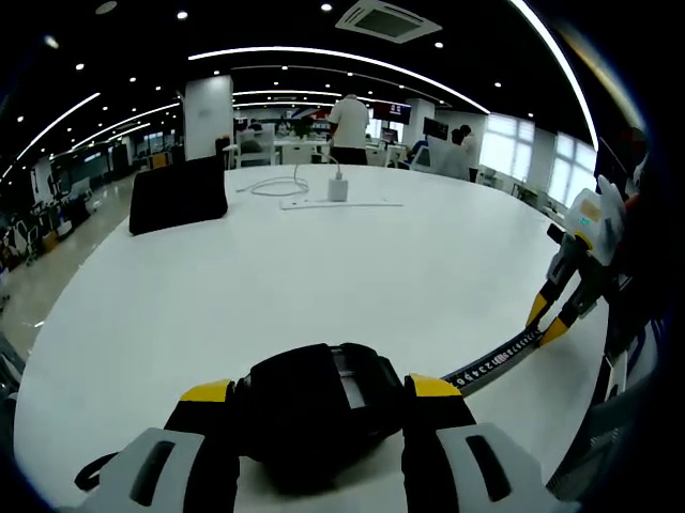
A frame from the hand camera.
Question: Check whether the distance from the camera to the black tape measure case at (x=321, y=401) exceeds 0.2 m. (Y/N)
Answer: N

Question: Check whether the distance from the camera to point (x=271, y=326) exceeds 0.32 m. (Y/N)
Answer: N

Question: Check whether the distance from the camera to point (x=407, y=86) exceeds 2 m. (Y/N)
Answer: Y

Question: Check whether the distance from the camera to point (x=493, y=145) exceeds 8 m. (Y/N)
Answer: N

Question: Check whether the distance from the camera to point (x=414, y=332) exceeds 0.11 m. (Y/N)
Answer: Y

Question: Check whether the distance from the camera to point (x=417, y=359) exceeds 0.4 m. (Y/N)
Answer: N

